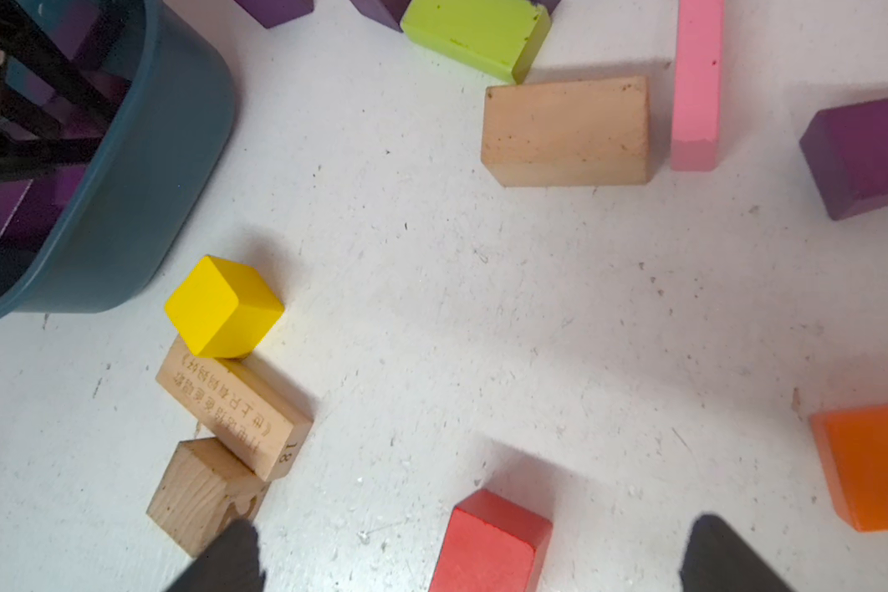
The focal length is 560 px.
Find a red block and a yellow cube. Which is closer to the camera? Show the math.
Red block: pixel (495, 542), depth: about 18.3 cm
Yellow cube: pixel (222, 308), depth: about 23.8 cm
Depths: 18.3 < 23.8
Answer: red block
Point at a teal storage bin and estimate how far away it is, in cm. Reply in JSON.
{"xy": [110, 239], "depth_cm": 25.2}
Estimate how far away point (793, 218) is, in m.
0.20
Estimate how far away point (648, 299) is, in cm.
21.2
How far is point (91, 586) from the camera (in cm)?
26.6
